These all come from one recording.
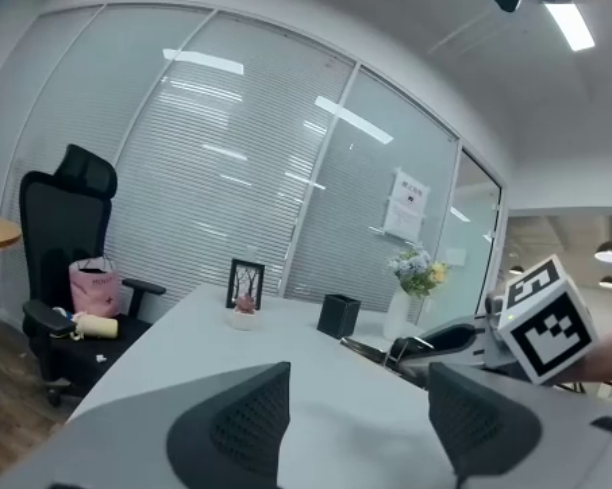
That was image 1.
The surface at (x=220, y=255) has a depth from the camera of 106.5 cm.
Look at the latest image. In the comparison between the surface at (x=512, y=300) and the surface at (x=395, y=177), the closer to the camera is the surface at (x=512, y=300).
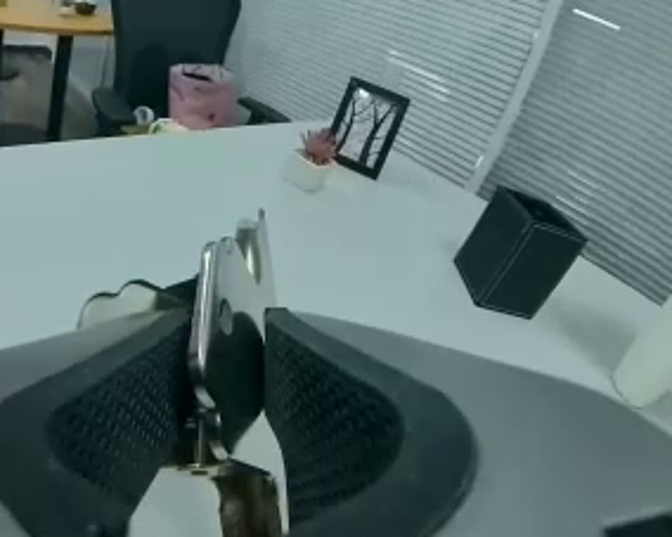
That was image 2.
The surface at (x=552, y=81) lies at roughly 77.5 cm from the camera.
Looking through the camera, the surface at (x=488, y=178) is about 94.3 cm away.
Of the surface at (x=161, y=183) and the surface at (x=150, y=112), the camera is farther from the surface at (x=150, y=112).
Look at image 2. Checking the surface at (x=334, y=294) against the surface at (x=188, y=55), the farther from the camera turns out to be the surface at (x=188, y=55).
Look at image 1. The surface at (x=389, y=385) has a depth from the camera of 32.7 cm.
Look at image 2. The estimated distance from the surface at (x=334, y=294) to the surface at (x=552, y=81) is 81.5 cm.
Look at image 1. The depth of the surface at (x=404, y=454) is 15.6 cm.
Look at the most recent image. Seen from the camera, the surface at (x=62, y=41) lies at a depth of 102.7 cm.
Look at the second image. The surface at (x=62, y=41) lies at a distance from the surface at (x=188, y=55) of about 71.1 cm.
